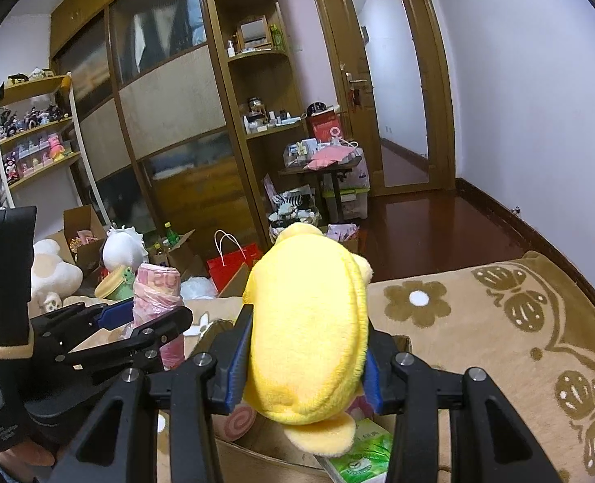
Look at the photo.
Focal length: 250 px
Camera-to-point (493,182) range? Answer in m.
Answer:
1.31 m.
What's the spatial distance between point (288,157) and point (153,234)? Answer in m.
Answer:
1.09 m.
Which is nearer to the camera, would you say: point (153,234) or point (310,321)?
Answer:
Point (310,321).
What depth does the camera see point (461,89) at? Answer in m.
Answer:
1.34 m.
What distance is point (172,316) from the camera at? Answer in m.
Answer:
0.15 m.
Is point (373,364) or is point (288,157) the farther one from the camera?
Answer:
Point (288,157).
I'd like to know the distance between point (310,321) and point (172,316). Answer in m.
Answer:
0.11 m.
